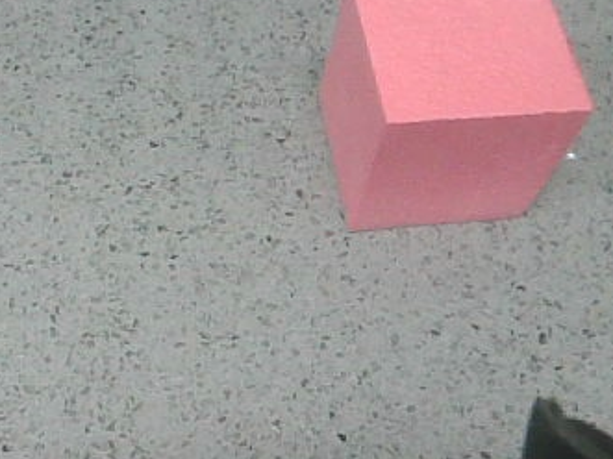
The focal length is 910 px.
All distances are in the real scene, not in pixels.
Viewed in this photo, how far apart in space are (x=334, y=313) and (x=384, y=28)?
87 millimetres

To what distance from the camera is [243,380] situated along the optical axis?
0.271 m

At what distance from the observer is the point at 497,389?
11.09 inches

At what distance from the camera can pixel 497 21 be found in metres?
0.280

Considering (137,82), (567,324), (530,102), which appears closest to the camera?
(530,102)

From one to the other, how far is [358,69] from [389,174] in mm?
33

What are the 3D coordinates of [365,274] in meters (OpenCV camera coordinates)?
(0.019, 0.015, 0.296)

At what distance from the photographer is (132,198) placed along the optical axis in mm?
298

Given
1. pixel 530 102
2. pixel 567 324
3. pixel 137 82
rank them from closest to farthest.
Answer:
pixel 530 102, pixel 567 324, pixel 137 82

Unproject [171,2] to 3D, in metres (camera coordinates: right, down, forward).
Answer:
(-0.051, -0.086, 0.345)

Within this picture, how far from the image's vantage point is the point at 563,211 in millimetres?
319

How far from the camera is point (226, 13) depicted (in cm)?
34.6

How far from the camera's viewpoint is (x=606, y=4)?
1.221 ft

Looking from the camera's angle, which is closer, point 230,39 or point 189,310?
point 189,310

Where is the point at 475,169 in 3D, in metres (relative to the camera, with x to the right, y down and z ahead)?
(0.050, -0.018, 0.283)

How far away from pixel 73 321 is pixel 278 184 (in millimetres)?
84

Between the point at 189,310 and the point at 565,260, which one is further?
the point at 565,260

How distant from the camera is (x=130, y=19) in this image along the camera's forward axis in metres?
0.338

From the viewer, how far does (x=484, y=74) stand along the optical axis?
269mm

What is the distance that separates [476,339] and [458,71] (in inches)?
3.24

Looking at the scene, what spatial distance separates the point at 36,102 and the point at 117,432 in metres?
0.125

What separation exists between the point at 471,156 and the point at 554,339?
6.4 centimetres

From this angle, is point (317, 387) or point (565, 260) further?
point (565, 260)
